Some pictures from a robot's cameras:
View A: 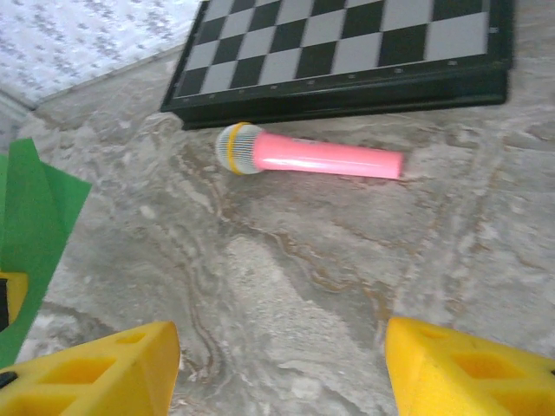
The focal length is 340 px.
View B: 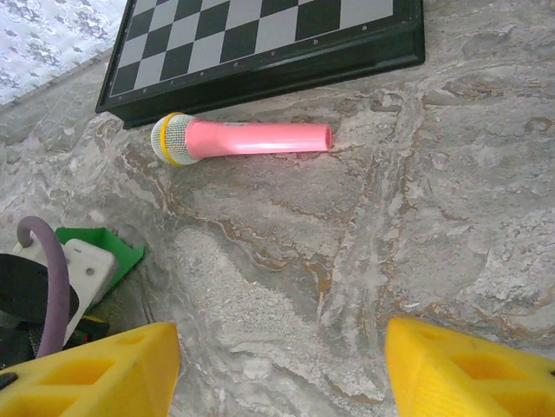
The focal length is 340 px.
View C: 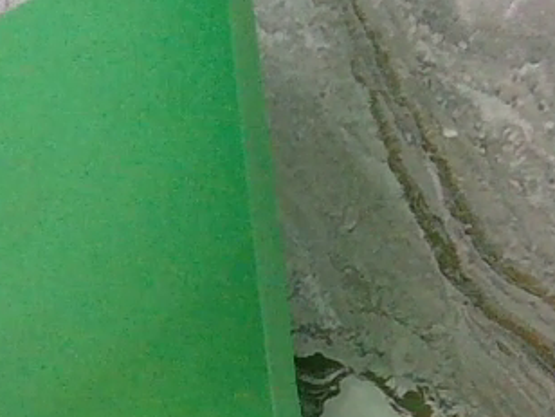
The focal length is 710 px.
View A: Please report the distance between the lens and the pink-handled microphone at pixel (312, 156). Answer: 0.298 m
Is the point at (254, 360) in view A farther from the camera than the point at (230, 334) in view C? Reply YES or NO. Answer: YES
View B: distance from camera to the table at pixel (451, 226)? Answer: 0.227 m
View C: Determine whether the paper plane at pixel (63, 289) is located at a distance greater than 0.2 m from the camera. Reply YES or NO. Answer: NO
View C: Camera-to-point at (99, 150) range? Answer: 0.095 m
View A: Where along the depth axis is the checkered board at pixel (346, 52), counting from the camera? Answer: 0.309 m
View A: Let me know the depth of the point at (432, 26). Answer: 0.277 m
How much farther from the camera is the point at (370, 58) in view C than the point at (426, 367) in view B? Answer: 0.038 m
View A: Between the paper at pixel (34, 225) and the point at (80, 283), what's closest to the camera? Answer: the paper at pixel (34, 225)
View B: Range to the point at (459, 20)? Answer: 0.268 m
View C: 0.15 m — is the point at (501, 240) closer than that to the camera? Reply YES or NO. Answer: YES
